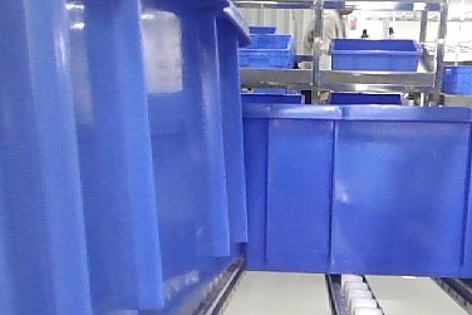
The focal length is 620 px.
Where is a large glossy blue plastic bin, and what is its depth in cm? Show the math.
Location: (369, 190)
Endpoints: (408, 273), (413, 107)
Size in the image = sqrt((413 - 408)^2 + (273 - 107)^2) = 166 px
True size: about 16.4 cm
Depth = focal length * true size / size in the image = 620 * 16.4 / 166 = 61.3 cm
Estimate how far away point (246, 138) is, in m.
0.625
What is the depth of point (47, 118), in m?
0.185
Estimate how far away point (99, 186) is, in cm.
23.7
